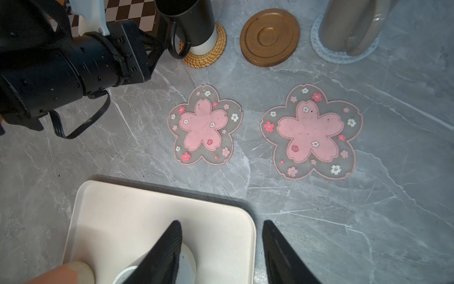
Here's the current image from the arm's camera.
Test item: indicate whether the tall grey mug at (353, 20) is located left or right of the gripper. Right
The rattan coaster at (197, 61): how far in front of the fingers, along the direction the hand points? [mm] About 308 mm
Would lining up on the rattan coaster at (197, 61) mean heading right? No
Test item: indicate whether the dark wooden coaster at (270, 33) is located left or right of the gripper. Right
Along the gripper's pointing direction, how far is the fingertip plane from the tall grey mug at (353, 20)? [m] About 0.193 m
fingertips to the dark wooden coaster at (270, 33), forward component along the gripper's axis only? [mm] About 296 mm
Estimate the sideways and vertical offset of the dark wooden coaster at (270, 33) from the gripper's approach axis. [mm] 98 mm to the right, 117 mm up
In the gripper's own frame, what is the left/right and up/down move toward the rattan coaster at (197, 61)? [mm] 46 mm to the left, 70 mm up
